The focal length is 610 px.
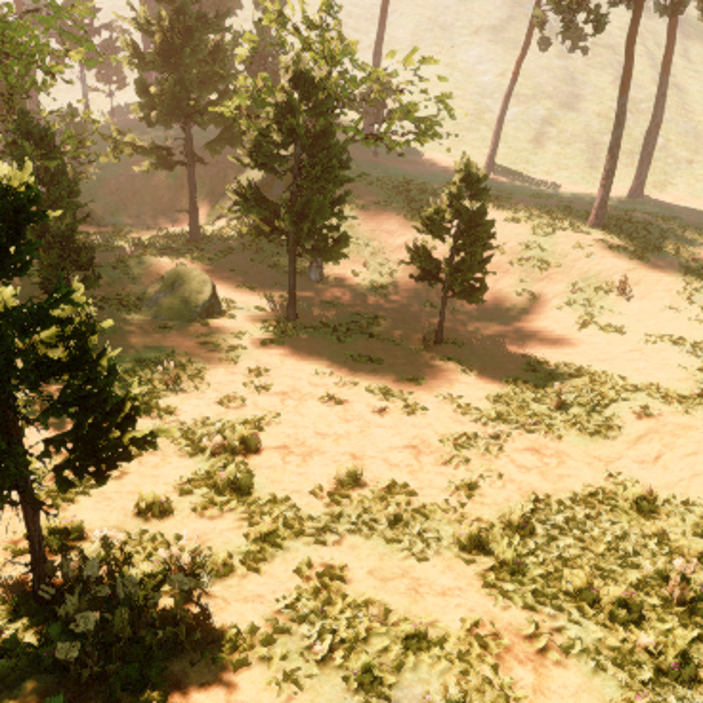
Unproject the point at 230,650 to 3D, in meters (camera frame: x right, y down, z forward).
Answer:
(-1.64, 4.09, 8.12)

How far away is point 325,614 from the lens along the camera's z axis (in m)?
8.85

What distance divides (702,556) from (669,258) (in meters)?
20.8

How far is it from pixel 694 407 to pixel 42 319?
1524cm

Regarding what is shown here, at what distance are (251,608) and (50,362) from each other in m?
4.53

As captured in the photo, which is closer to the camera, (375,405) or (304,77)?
(375,405)

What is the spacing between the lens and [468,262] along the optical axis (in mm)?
19504

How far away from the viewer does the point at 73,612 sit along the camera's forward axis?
8.38m

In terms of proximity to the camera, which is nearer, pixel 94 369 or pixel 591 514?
pixel 94 369

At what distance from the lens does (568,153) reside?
5128 cm

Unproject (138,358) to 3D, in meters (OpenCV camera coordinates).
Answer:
(-6.22, 0.26, 18.20)

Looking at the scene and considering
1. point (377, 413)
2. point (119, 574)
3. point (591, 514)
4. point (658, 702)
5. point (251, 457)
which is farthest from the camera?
point (377, 413)

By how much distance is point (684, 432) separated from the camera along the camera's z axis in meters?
14.5

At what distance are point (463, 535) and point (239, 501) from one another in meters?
4.28

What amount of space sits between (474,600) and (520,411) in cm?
799

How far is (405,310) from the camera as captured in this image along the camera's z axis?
25559 mm

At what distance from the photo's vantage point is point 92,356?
8.19 metres

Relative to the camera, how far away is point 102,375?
27.3 feet

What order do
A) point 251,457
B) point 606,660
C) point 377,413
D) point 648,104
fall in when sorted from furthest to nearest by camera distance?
point 648,104 > point 377,413 > point 251,457 > point 606,660

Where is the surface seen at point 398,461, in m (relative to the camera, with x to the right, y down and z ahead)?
(1.07, 2.50, 13.53)

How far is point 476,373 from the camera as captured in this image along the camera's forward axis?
1916 cm

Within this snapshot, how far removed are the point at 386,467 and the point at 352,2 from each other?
7985cm

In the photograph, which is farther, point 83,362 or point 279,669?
point 83,362
